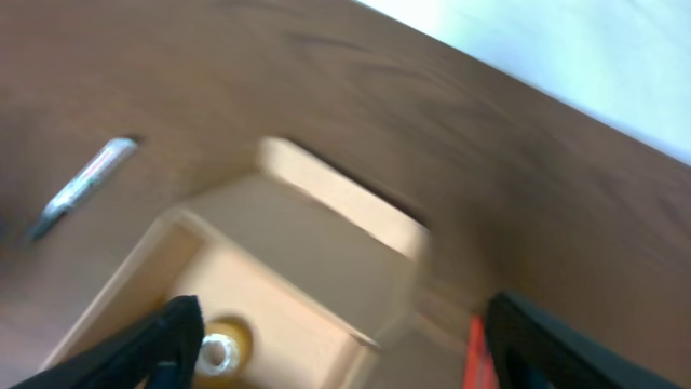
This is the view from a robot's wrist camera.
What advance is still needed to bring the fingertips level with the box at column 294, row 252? 181 mm from the fingertips.
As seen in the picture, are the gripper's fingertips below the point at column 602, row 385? No.
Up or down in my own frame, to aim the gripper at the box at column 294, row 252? Shift down.
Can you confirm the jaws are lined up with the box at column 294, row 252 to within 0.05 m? No
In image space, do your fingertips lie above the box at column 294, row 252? No.
